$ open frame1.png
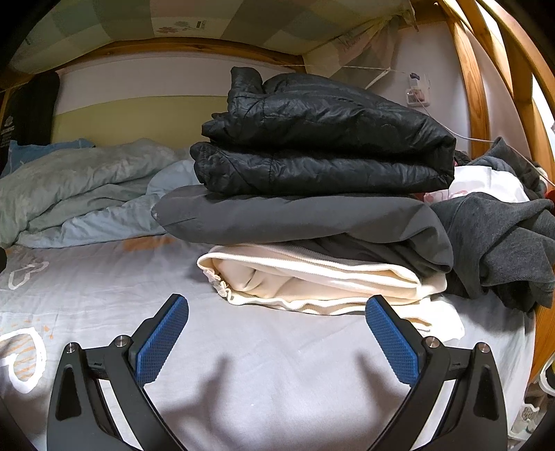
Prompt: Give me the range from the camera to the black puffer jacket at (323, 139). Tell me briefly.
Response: Around 189mm.

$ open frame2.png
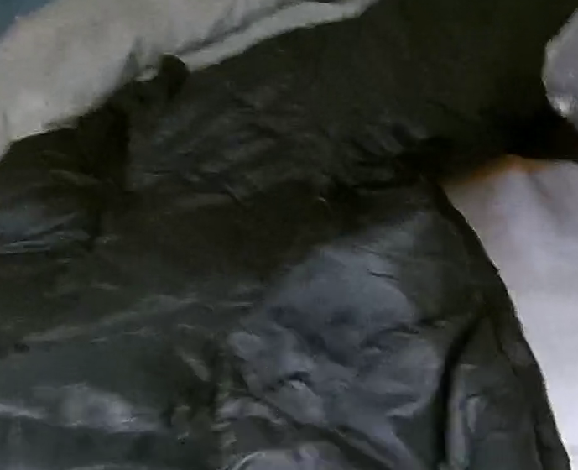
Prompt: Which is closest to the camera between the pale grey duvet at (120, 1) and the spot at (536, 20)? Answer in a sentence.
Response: Pretty sure it's the spot at (536, 20).

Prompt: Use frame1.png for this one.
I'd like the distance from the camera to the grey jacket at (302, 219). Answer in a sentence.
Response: I'd estimate 184mm.

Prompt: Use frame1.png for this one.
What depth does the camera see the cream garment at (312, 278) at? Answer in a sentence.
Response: That's 194mm.

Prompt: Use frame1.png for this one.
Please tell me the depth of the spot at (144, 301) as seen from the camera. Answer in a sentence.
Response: I'd say 211mm.

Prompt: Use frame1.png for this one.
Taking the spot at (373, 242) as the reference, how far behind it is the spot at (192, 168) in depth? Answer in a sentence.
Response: The spot at (192, 168) is farther by 434mm.

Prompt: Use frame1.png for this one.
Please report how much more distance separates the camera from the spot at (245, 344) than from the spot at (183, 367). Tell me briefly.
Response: Something like 33mm.

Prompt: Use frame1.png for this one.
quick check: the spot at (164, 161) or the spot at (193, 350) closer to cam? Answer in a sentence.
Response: That's the spot at (193, 350).

